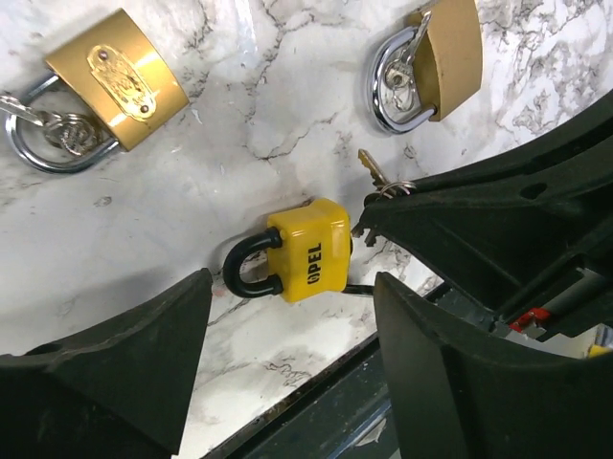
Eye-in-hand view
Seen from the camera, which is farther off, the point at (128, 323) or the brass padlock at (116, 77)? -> It's the brass padlock at (116, 77).
